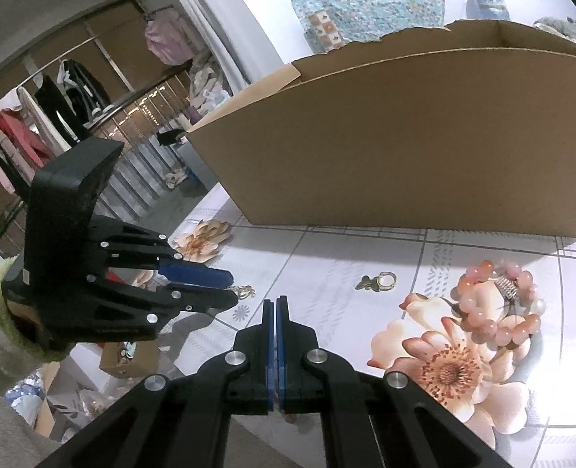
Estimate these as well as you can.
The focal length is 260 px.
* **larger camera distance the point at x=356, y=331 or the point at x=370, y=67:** the point at x=356, y=331
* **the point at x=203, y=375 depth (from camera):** 67 millimetres
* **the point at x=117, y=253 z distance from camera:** 161 millimetres
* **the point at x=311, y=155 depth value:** 158 millimetres
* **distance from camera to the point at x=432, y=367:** 100 millimetres
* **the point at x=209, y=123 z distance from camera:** 172 millimetres
